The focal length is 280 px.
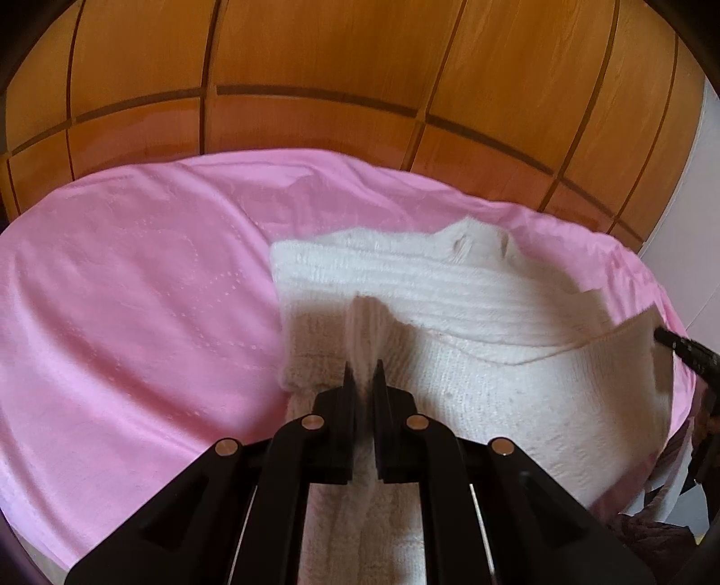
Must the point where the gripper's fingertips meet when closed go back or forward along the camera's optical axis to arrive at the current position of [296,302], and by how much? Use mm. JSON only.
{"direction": "forward", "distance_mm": 69}

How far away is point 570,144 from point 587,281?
341 millimetres

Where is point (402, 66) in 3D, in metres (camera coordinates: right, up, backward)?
(0.075, 0.397, -0.338)

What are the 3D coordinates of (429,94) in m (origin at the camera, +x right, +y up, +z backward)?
(0.127, 0.366, -0.377)

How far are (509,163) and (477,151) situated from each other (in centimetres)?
8.6

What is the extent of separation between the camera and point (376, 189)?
16.05 inches

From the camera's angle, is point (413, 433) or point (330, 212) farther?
point (330, 212)

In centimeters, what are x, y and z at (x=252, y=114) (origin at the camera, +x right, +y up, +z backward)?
(-18.0, 32.3, -37.4)

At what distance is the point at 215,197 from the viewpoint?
297 millimetres

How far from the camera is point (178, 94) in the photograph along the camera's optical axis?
0.306 meters

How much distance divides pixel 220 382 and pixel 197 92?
478 mm

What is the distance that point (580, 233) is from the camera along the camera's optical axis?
54.3cm

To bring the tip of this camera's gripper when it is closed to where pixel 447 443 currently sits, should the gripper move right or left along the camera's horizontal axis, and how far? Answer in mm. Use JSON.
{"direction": "right", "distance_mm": 25}

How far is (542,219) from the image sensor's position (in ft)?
1.678

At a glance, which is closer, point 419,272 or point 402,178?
point 419,272

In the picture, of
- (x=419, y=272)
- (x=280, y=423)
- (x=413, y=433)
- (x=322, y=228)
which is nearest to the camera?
(x=413, y=433)

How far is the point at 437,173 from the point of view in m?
0.497

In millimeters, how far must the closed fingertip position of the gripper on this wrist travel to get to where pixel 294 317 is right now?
78

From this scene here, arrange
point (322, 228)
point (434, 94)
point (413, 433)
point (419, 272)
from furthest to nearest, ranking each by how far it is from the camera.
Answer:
point (434, 94) → point (322, 228) → point (419, 272) → point (413, 433)

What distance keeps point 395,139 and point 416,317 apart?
391 mm

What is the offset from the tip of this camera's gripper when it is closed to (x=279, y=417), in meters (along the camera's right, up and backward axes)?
(-0.049, -0.038, -0.031)

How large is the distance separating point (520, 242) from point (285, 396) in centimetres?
44.0

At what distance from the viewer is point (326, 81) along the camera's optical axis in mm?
352

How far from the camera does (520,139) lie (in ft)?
1.426

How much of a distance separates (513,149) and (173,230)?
61.5cm

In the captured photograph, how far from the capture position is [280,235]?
0.906 feet

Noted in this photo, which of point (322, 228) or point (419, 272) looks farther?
point (322, 228)
